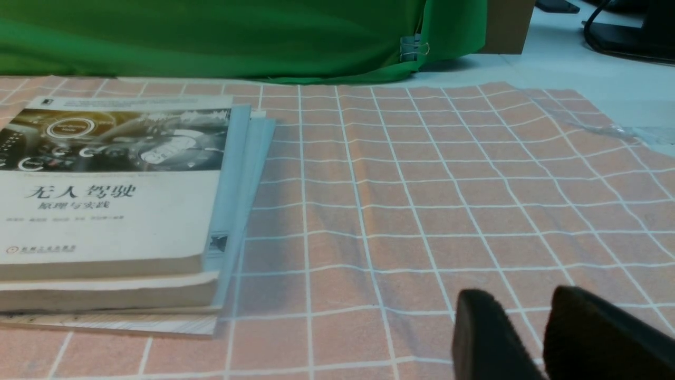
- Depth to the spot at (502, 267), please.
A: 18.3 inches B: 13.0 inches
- B
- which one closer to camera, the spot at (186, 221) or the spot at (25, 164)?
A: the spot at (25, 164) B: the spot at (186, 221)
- B
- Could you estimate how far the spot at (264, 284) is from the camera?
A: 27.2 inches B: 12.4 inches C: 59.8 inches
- B
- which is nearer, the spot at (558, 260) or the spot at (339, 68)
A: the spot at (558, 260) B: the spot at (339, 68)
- A
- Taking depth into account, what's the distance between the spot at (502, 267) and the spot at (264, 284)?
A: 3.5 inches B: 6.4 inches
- B
